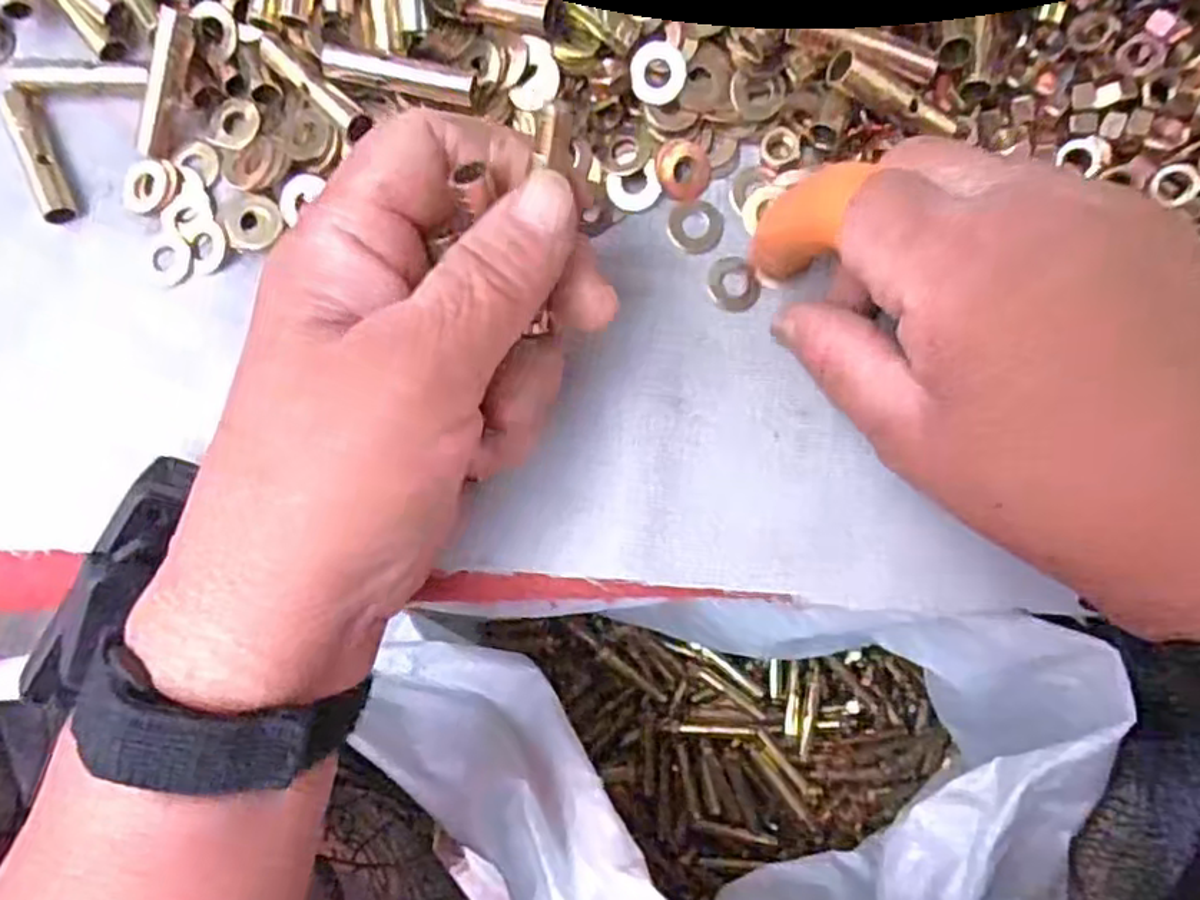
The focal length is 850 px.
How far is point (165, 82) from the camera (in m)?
0.255
